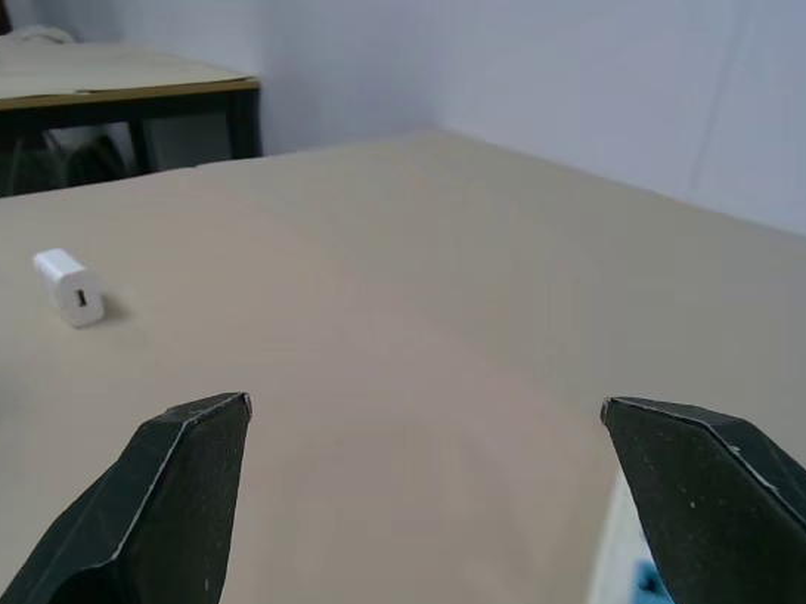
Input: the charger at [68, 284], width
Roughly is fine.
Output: 3 cm
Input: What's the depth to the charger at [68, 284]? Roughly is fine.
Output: 36 cm
